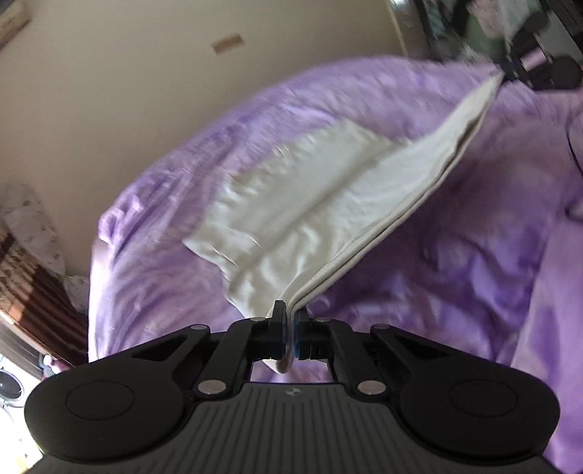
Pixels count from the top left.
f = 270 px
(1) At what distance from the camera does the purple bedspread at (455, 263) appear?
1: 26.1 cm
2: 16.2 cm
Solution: 1
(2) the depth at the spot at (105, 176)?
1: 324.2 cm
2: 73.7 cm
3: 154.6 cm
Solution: 3
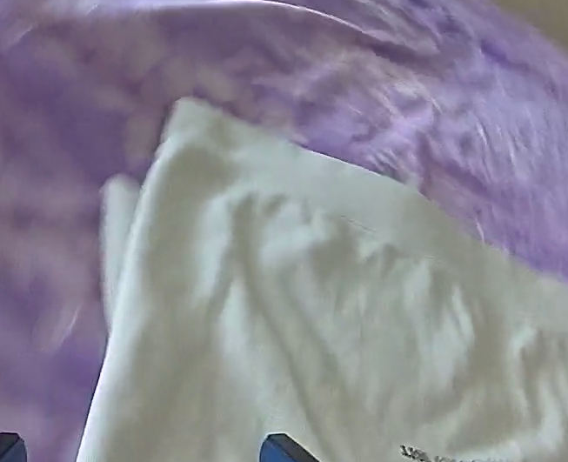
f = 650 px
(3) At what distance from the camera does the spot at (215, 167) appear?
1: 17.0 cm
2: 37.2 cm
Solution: 2
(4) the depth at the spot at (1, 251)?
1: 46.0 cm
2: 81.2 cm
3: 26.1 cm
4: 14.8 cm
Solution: 3
